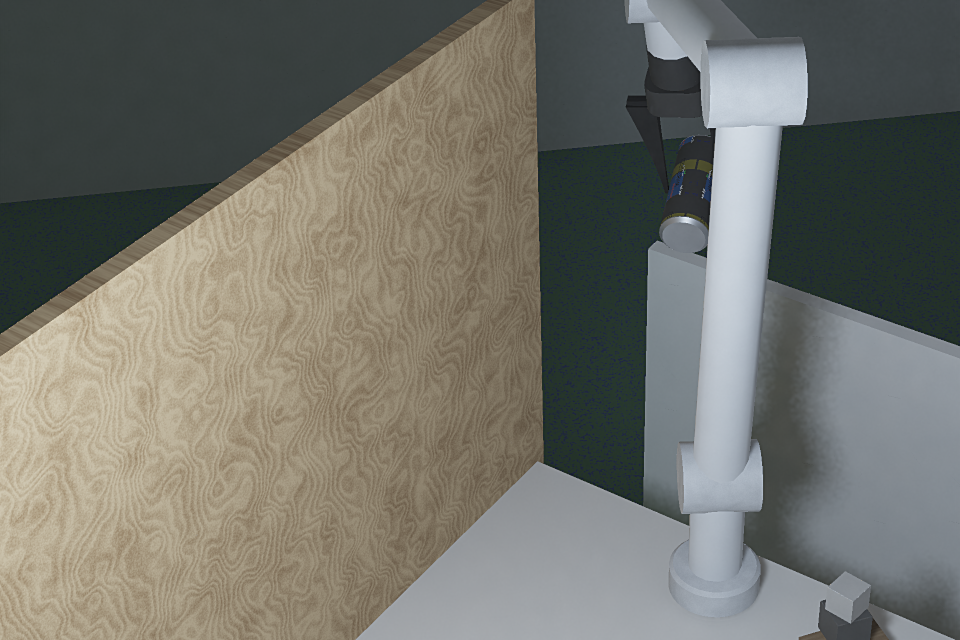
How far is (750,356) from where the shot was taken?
5.821 feet

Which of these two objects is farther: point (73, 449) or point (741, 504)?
point (741, 504)

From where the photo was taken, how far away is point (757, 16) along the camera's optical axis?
4382 millimetres

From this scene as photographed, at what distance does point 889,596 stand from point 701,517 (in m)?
0.520

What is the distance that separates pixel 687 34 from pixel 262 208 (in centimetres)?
39.7

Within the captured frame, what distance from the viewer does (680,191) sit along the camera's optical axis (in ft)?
6.686

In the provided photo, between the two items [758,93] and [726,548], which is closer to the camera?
[758,93]

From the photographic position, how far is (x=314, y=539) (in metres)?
1.847

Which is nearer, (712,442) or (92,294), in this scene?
(92,294)

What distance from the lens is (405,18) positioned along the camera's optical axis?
4275mm

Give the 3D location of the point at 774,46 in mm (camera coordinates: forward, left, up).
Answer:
(1552, -234, 217)

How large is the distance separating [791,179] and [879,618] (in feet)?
8.220

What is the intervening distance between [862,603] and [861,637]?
0.040m

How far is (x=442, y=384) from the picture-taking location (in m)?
1.954

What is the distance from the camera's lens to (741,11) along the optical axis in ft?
14.336

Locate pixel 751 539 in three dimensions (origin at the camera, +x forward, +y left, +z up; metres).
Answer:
(2.446, -0.340, -0.275)

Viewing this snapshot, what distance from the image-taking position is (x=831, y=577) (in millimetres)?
2396
